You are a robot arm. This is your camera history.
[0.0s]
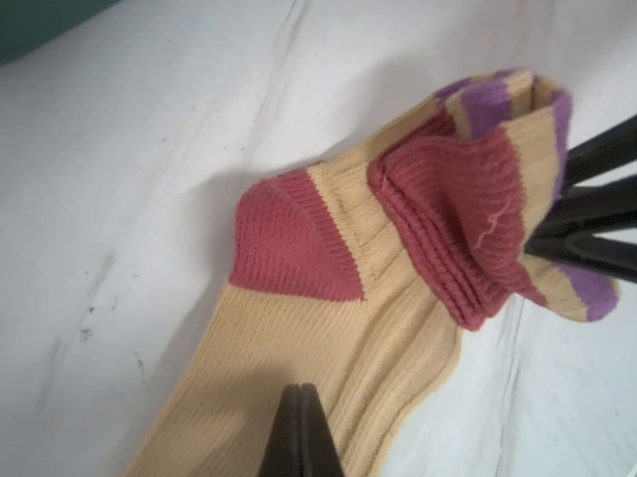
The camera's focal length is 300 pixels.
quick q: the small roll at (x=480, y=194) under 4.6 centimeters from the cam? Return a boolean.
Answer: false
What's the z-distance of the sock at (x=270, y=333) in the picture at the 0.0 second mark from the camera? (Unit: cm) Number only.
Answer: 10.2
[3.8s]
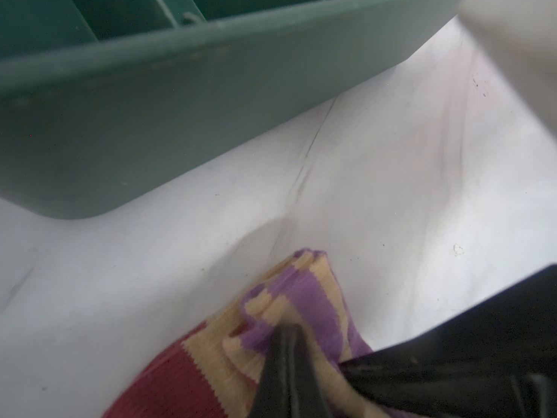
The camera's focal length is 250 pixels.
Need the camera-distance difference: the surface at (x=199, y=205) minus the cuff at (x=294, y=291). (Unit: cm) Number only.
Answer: 2.4
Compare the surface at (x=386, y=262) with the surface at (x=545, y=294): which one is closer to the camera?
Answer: surface at (x=545, y=294)
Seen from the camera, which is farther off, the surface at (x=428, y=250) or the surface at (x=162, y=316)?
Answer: surface at (x=428, y=250)
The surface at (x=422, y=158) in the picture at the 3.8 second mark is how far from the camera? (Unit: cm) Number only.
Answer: 19.6
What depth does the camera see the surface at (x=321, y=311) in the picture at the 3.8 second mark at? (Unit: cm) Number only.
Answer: 9.8
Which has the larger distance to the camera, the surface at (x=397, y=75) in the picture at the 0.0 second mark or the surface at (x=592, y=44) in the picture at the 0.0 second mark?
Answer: surface at (x=592, y=44) in the picture at the 0.0 second mark
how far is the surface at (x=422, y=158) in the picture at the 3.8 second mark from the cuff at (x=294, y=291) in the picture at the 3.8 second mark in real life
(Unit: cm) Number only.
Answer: 16.2
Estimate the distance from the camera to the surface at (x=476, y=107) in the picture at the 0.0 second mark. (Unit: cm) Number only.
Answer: 8.7
